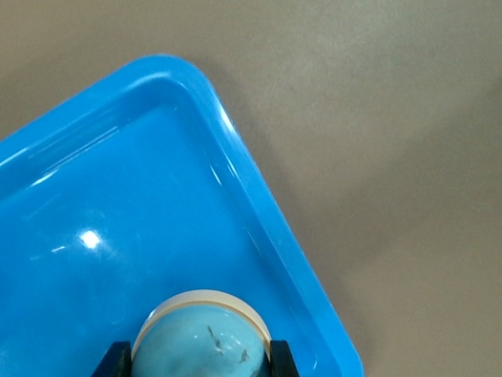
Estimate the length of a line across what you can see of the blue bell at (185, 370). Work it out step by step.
Actual span ~ 5.1 cm
Edge pixels: (132, 370), (269, 370)
Apparent span = 269 - 132 = 137 px
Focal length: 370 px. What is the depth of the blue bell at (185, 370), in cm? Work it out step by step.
Distance = focal length * actual span / apparent span = 370 * 5.1 / 137 = 13.8 cm
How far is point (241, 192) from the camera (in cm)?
22.5
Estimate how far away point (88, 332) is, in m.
0.267
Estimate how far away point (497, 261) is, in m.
0.253
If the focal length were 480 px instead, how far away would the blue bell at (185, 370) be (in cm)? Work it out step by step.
Distance = focal length * actual span / apparent span = 480 * 5.1 / 137 = 17.9 cm
